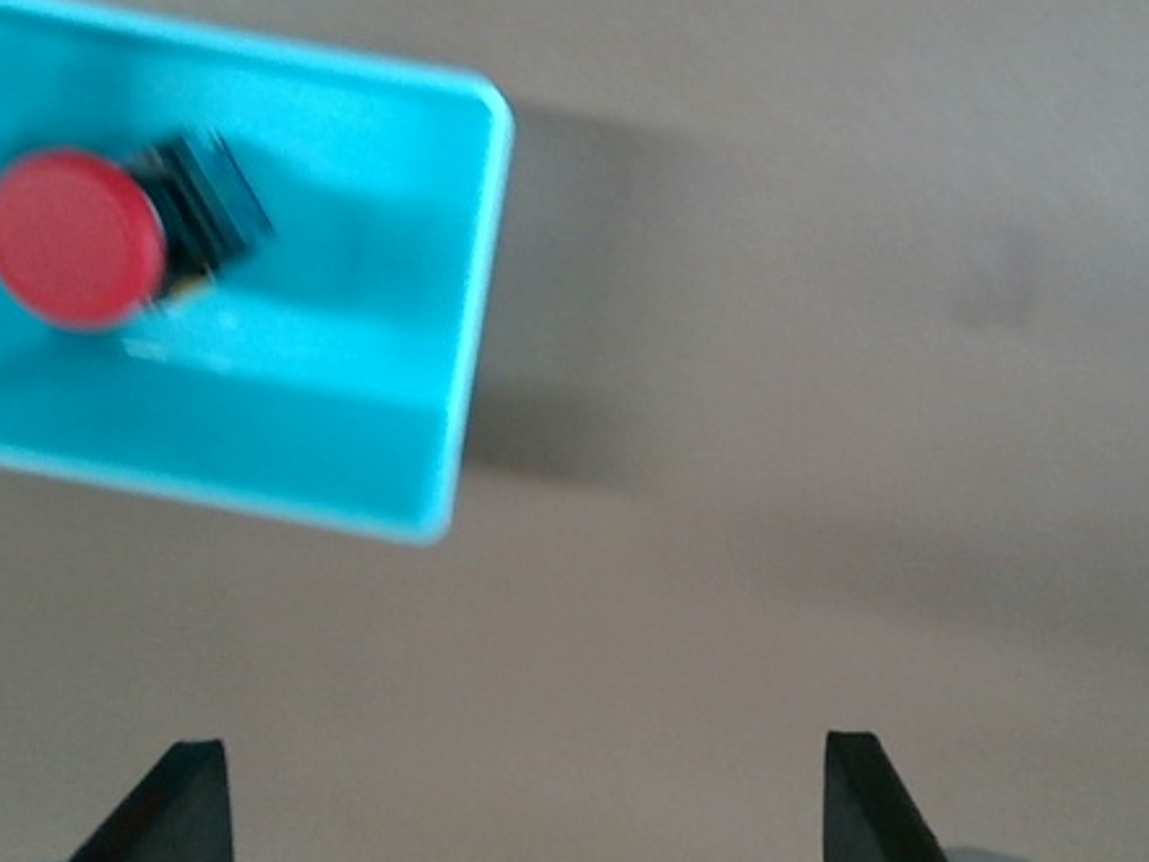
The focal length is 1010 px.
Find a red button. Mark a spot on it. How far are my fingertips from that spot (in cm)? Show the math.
Where the fingertips would meet: at (533, 760), depth ≈ 16.4 cm
Red button: at (71, 230), depth ≈ 21.6 cm
Ahead = object depth - fingertip depth = 21.6 - 16.4 = 5.2 cm
Right of the fingertips ≈ -10.3 cm
Down from the fingertips ≈ -9.4 cm
Distance = √(ahead² + right² + down²) = √(5.2² + (-10.3)² + (-9.4)²) = 14.9 cm
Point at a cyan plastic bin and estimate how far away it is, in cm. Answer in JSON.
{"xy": [295, 391], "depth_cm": 30.6}
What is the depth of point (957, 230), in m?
0.293
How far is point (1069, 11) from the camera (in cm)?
27.6
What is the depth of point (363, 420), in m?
0.296
